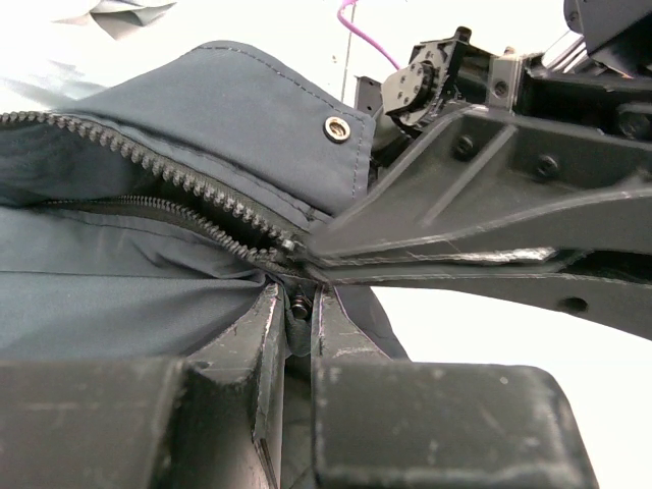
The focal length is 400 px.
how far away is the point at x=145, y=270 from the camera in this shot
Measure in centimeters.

16.4

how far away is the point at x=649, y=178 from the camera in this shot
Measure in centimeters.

9.9

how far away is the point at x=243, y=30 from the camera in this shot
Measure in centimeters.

43.3

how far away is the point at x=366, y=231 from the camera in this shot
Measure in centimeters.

12.4

